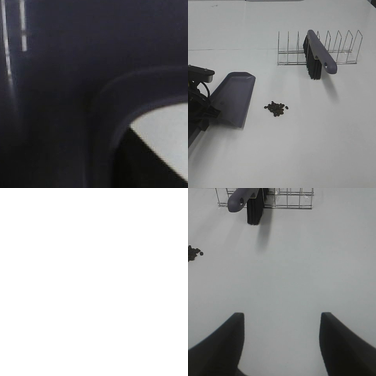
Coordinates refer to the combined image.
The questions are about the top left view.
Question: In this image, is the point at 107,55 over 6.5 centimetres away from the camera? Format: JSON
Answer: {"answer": true}

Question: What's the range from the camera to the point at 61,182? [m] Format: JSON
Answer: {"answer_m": 0.140}

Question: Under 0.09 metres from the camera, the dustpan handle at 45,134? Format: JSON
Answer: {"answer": false}

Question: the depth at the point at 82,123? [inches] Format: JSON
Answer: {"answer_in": 5.5}

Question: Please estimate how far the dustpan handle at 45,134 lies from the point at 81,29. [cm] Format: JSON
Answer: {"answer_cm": 3.6}

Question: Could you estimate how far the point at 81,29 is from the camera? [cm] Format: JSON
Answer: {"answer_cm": 12.8}

